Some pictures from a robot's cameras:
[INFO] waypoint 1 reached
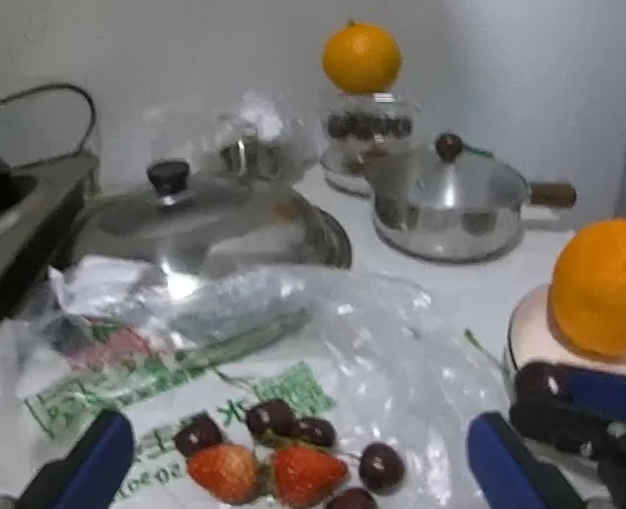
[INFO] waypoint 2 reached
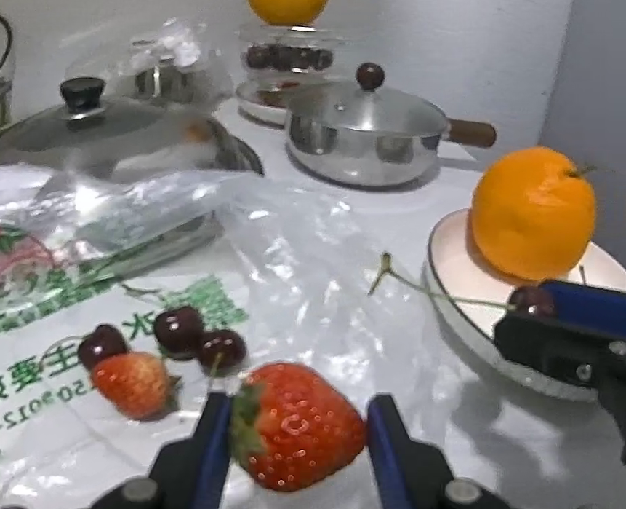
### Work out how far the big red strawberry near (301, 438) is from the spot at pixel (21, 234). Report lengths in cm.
22.7

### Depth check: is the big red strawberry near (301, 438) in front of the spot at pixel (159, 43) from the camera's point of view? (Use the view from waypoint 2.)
Yep

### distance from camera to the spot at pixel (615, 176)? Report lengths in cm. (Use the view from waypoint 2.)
46.7

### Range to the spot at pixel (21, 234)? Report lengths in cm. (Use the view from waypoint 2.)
23.0

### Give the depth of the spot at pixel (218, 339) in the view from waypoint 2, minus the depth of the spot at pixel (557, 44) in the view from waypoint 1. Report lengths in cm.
-40.3

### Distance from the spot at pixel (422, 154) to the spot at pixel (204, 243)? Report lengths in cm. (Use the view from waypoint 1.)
23.7

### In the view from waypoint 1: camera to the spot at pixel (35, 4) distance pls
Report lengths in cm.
49.9

